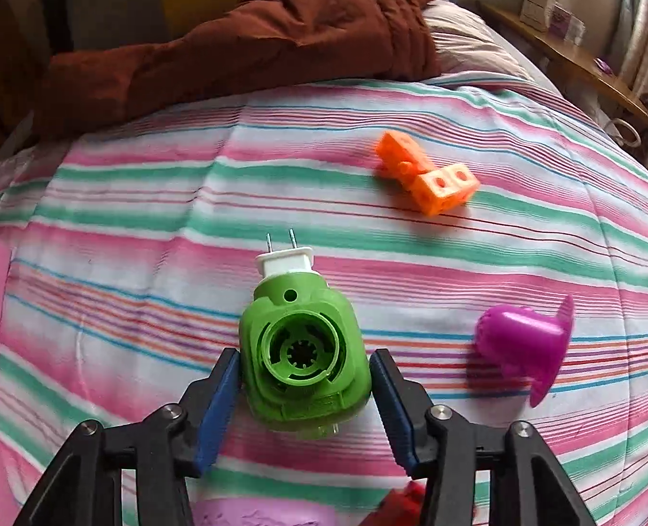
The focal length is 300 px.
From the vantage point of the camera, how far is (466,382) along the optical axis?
0.126 metres

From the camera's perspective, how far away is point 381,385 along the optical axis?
0.322 ft

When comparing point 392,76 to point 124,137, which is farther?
point 392,76

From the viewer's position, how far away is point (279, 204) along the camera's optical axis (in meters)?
0.175

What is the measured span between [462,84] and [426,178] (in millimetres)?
209

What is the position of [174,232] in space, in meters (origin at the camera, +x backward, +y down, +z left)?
(-0.166, -0.020, 0.092)

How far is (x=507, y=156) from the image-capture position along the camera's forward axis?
7.73 inches

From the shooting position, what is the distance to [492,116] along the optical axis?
222mm

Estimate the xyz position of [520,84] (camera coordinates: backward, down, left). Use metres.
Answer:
(-0.253, -0.220, -0.244)

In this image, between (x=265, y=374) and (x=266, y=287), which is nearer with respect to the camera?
(x=265, y=374)

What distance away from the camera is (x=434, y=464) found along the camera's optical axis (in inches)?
2.38

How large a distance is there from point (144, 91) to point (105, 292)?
0.200 meters

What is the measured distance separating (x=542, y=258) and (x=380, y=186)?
12.0 centimetres

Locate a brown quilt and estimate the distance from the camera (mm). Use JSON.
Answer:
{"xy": [263, 31], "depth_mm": 201}

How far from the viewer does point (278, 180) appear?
184mm

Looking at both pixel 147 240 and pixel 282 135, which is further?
pixel 282 135

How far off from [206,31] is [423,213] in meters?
0.248

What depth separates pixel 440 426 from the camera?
69 millimetres
